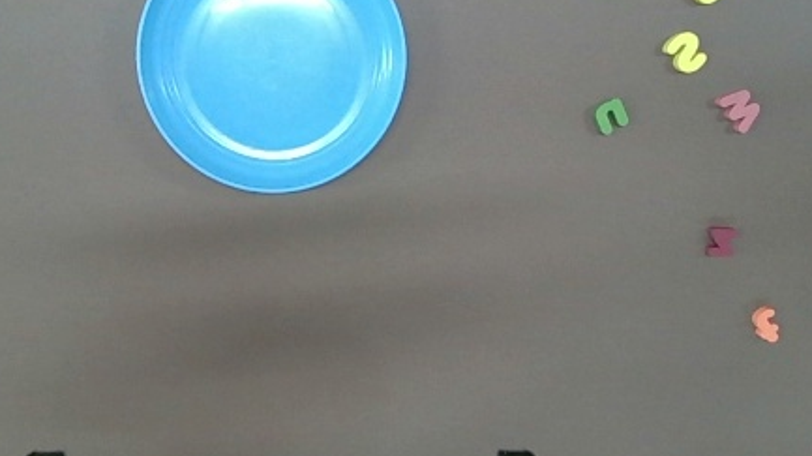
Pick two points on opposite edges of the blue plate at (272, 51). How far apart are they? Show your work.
Physical size ≈ 19.6 cm
Edges: (137, 57), (406, 57)
Apparent size = 406 - 137 = 269 px
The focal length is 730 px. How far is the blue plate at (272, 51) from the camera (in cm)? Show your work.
Depth = focal length × physical size / apparent size = 730 × 19.6 / 269 = 53.2 cm
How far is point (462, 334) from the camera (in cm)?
60.7
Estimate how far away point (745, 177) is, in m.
0.594
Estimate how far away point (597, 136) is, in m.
0.581
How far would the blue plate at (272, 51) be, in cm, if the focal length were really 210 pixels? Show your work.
Depth = focal length × physical size / apparent size = 210 × 19.6 / 269 = 15.3 cm
